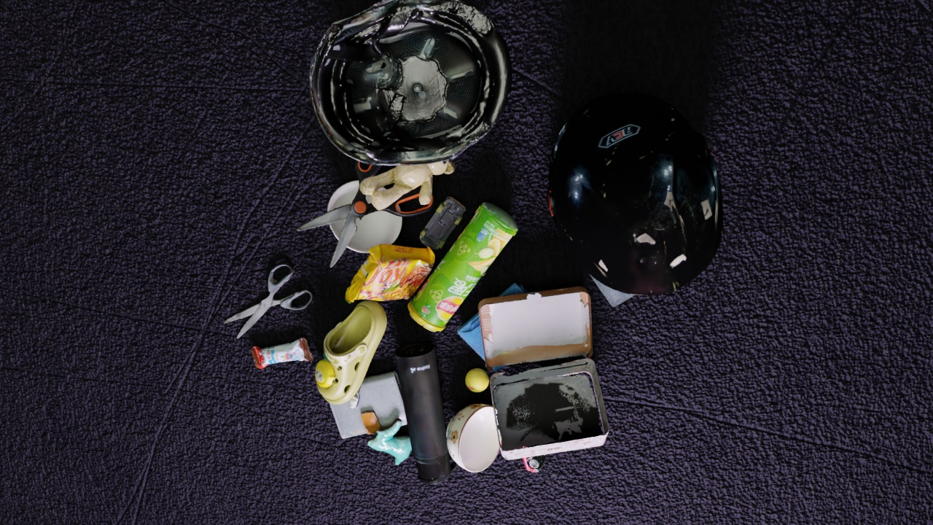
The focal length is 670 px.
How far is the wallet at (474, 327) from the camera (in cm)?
110.7
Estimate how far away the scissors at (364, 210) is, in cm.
102.5
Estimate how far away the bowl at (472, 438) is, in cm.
113.9
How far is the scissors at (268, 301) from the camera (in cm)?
114.8
